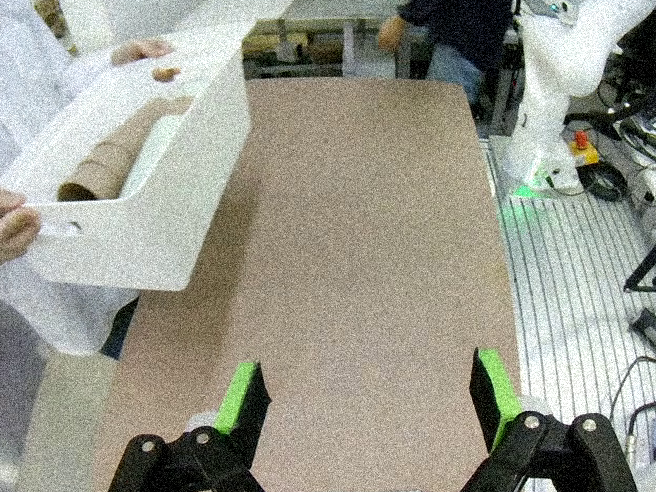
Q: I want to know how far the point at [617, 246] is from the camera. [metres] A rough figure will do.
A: approximately 0.75 m
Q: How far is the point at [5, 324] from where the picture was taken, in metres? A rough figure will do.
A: approximately 1.58 m
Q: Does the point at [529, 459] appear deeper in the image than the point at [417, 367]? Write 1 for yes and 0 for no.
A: 0
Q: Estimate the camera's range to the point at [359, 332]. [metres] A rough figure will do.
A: approximately 0.53 m
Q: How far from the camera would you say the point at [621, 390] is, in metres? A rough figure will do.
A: approximately 0.54 m
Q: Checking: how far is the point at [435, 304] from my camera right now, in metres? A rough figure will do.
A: approximately 0.55 m
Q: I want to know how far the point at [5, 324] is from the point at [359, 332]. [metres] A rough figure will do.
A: approximately 2.18 m
